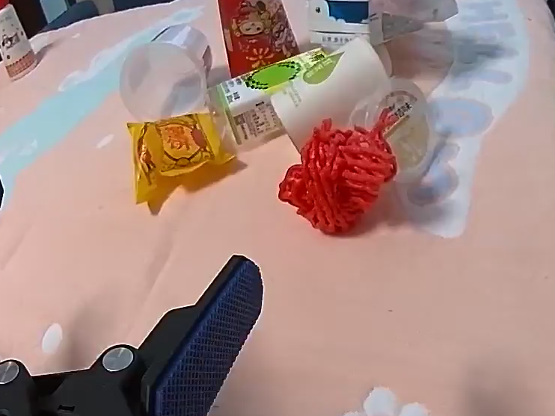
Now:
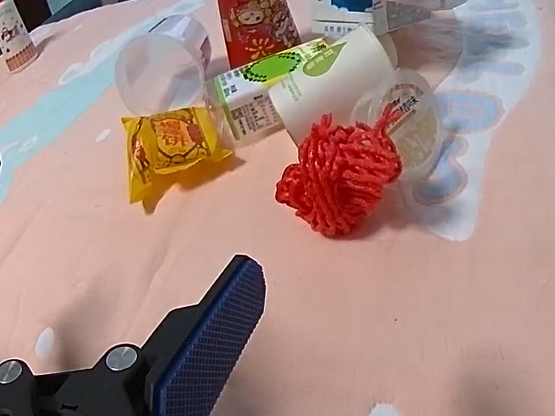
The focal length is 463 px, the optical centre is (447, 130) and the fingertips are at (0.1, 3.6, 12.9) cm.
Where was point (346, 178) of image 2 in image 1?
[345, 177]
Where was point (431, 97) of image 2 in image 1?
[424, 104]
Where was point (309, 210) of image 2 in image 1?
[310, 209]
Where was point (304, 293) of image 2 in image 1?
[303, 288]
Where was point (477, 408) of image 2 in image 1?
[468, 392]
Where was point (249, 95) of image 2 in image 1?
[251, 102]
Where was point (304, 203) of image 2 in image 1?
[305, 201]
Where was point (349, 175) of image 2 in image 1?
[348, 174]
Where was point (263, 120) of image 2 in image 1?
[264, 126]
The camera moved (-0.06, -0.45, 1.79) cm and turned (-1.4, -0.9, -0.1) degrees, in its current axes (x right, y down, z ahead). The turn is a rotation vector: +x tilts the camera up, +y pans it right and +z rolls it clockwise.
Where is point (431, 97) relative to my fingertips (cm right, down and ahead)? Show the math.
In image 1: (424, 104)
Lens distortion: small
With the camera's turn undone = (424, 104) rotated by (1.4, 0.9, 0.1) degrees = (431, 93)
Parallax in y = 93 - 97 = -4 px, too small to triangulate
Depth ~ 30.5 cm
Right of the camera = (x - centre x) * depth / focal length = (431 - 447) * 30.5 / 463 = -1.1 cm
Down from the camera = (y - centre y) * depth / focal length = (97 - 130) * 30.5 / 463 = -2.2 cm
Offset = (right, down, depth) - fingertips = (-1.1, -2.2, 30.5) - (0.1, 3.6, 12.9) = (-1.2, -5.8, 17.6) cm
Would closing now pinch that exact spot? no
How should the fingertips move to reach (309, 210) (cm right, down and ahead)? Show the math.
In image 1: (310, 209)
Lens distortion: small
With the camera's turn undone = (310, 209) rotated by (1.4, 0.9, 0.1) degrees = (318, 197)
Parallax in y = 197 - 210 = -13 px
Pixels from centre = 197 - 130 = 67 px
Depth = (focal length * move down - pixels from centre * move ahead) / parallax = (463 * (-0.45) - 67 * 1.79) / (-13) = (-208.35 - 119.93) / (-13) = -328.28 / (-13) = 25.3 cm
Right of the camera ~ -7.9 cm
Down from the camera ~ 4.6 cm
Offset = (right, down, depth) - fingertips = (-7.9, 4.6, 25.3) - (0.1, 3.6, 12.9) = (-8.0, 1.0, 12.4) cm
Would closing now pinch that exact spot? no
